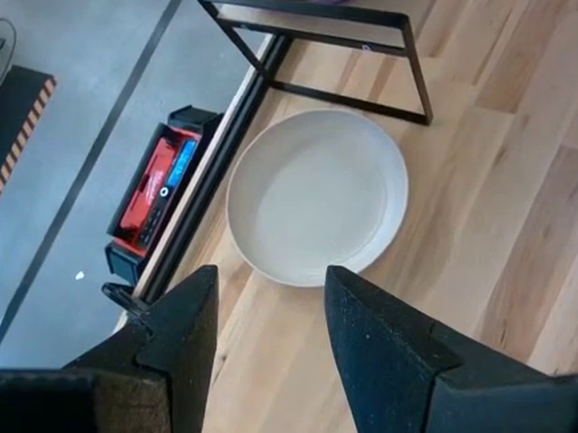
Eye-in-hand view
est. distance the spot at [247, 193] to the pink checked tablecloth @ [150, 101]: not in frame
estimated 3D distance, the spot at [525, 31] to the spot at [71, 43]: 244 centimeters
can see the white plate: yes
